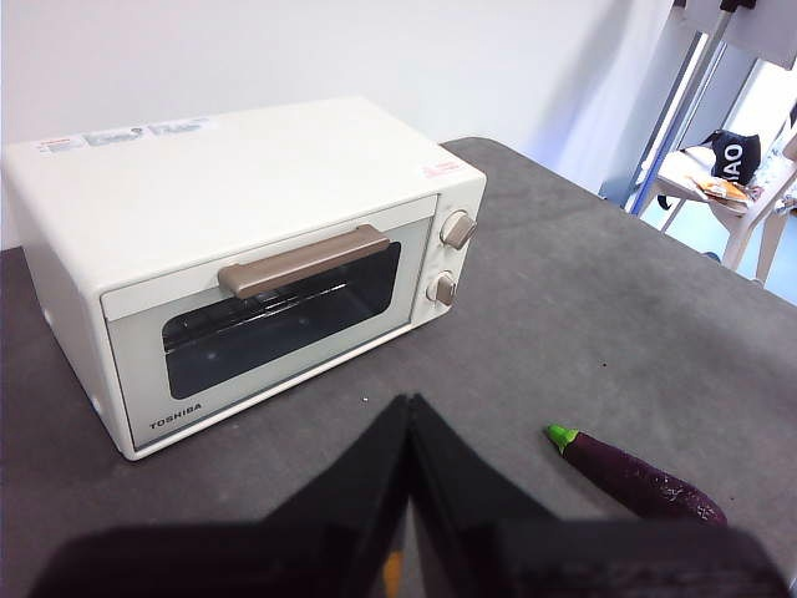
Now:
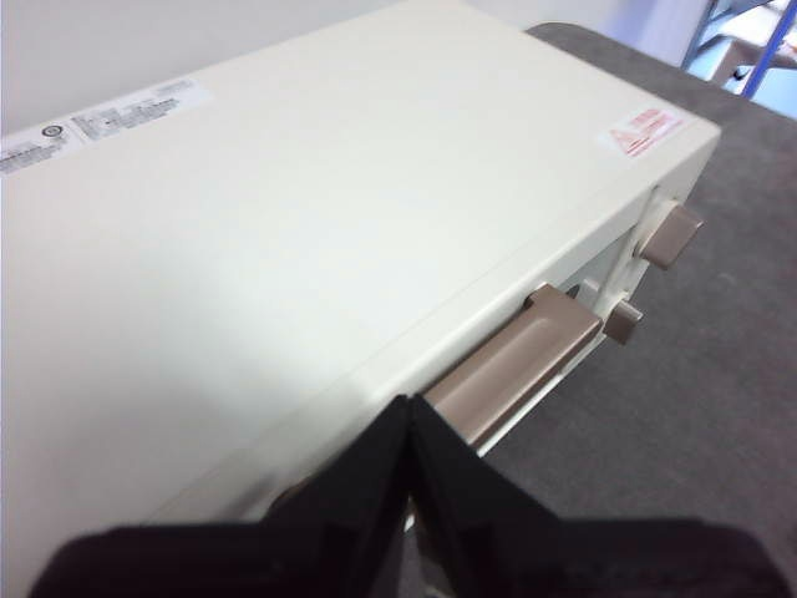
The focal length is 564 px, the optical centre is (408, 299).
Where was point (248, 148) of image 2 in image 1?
[233, 150]
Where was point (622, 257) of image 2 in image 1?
[432, 237]
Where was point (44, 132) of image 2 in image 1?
[132, 130]
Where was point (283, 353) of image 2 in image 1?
[232, 220]
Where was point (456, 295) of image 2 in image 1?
[317, 213]
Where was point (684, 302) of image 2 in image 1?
[512, 308]
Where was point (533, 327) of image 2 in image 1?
[354, 235]
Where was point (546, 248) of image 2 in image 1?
[368, 205]
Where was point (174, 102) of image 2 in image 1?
[199, 126]
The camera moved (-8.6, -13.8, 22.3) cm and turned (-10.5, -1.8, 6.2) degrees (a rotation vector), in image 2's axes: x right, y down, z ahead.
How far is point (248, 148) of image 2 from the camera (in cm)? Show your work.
Same point in image 1: (233, 150)
Lens distortion: small
Corrected for the turn = (233, 150) rotated by (10.5, 1.8, -6.2) degrees = (220, 55)
Disparity in y = 55 - 148 = -93 px
Pixels from centre = 55 - 299 = -244 px
Depth = (focal length · move down - pixels from centre · move ahead) / disparity = (564 · (-13.8) - (-244) · 22.3) / (-93) = (-7783.2 - (-5441.2)) / (-93) = -2342 / (-93) = 25.2 cm
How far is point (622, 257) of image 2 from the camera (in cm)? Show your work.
Same point in image 1: (432, 237)
Lens distortion: small
Corrected for the turn = (432, 237) rotated by (10.5, 1.8, -6.2) degrees = (438, 126)
Disparity in x = 438 - 622 = -184 px
Pixels from centre = 438 - 408 = 30 px
Depth = (focal length · move right - pixels from centre · move ahead) / disparity = (564 · (-8.6) - 30 · 22.3) / (-184) = (-4850.4 - 669) / (-184) = -5519.4 / (-184) = 30.0 cm
